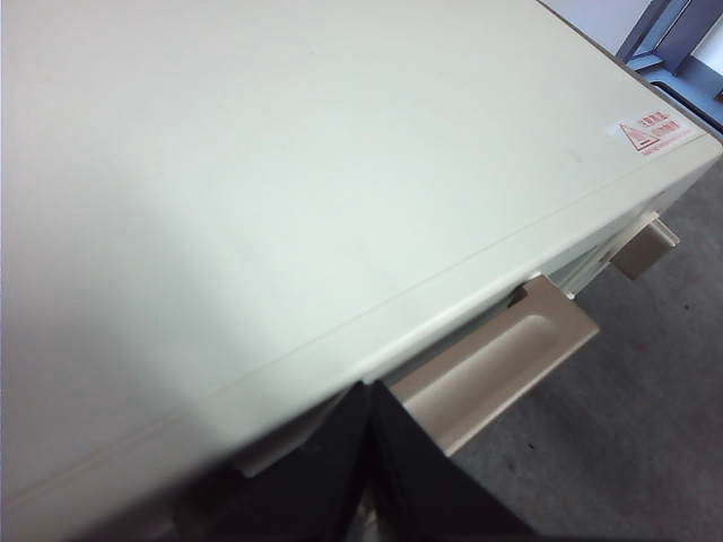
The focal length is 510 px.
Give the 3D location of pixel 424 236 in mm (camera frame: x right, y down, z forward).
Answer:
(15, -10, 147)

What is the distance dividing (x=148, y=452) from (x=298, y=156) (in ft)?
0.29

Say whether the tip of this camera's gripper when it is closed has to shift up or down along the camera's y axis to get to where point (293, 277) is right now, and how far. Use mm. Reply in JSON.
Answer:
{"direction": "up", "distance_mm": 28}

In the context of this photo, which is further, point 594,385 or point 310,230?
point 594,385

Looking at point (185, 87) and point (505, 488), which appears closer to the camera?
point (185, 87)

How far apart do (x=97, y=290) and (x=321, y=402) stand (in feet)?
0.18

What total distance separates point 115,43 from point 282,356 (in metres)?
0.12

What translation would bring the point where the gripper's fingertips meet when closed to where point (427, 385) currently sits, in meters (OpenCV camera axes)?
(0.014, 0.001, 0.014)

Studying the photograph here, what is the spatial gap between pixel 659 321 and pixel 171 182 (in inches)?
18.11

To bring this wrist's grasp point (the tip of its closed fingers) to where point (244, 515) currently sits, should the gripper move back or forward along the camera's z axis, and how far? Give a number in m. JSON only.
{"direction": "back", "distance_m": 0.051}

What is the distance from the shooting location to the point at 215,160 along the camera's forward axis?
0.14 meters

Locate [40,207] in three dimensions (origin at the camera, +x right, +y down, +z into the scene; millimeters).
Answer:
(-80, -16, 125)

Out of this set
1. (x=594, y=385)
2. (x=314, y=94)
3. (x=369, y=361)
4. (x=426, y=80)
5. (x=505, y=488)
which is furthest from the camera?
(x=594, y=385)

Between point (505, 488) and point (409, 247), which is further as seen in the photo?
point (505, 488)

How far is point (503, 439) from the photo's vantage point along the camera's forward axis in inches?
13.80

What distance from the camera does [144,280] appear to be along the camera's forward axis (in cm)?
11.9

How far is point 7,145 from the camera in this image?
13.3 centimetres

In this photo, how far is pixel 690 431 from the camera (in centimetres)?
39.9

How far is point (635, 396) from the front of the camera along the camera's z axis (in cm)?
40.5

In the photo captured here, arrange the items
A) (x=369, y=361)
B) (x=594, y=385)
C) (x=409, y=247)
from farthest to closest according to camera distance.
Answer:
(x=594, y=385)
(x=409, y=247)
(x=369, y=361)

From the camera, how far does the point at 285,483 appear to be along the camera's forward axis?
0.08m

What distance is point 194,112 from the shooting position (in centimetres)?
15.3

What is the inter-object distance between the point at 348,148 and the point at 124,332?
86 mm

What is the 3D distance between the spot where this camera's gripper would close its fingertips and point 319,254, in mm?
39

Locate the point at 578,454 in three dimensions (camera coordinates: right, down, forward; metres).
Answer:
(0.146, 0.128, 0.360)

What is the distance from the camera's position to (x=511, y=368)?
0.488 feet

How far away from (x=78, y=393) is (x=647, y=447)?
0.40 meters
